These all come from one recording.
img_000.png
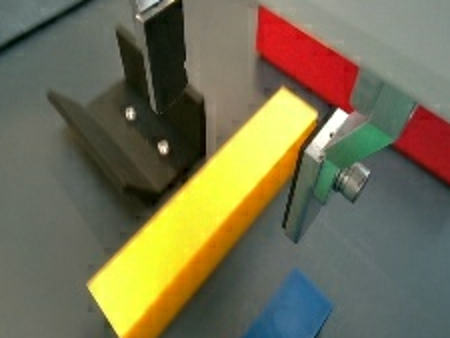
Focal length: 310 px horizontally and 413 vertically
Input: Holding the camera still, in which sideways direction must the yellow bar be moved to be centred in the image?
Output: Right.
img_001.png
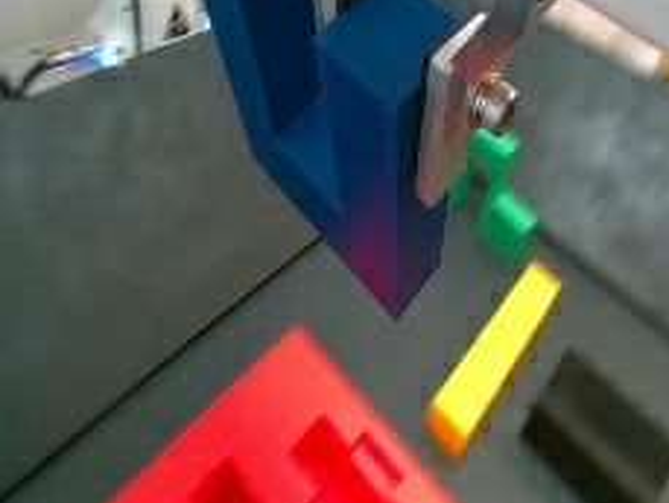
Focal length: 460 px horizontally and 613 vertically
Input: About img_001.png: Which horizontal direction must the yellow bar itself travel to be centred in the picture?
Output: Left.
